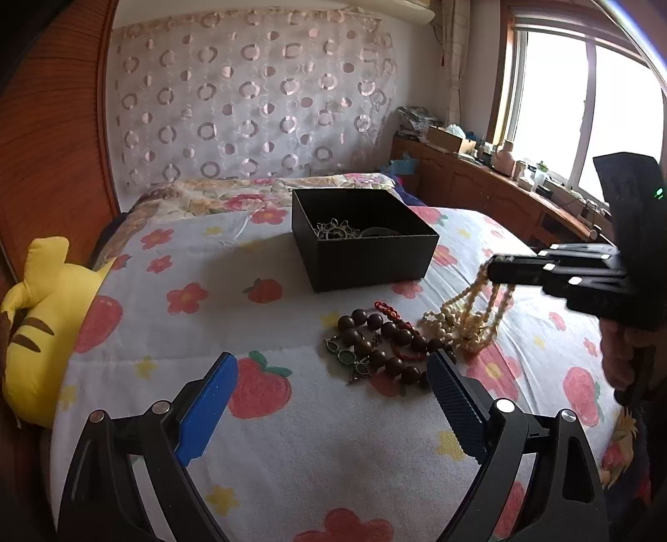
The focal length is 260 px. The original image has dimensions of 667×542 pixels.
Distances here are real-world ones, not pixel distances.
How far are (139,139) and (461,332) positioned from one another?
2.253 metres

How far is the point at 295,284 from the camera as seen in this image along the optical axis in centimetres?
24.9

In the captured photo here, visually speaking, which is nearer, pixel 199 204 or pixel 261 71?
pixel 199 204

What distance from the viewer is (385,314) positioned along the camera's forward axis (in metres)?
0.213

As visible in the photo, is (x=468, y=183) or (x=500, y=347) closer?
(x=500, y=347)

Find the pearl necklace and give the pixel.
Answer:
(467, 317)

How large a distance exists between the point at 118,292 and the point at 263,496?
0.823ft

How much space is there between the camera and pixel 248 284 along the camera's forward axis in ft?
0.797

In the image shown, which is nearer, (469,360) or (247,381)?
(247,381)

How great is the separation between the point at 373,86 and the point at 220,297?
7.292 ft

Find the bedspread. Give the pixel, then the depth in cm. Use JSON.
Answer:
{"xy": [167, 334], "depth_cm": 18.4}

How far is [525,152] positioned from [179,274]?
2.236 m

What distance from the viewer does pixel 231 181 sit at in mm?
1218

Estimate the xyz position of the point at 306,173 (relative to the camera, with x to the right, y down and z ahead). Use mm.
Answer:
(-224, -942, 2038)

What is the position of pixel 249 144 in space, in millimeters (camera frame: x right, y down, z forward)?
(-647, -1090, 1713)

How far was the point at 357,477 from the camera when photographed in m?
0.120

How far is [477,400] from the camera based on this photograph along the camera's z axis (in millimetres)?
70

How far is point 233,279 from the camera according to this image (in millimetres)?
247

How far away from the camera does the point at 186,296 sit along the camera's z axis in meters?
0.220
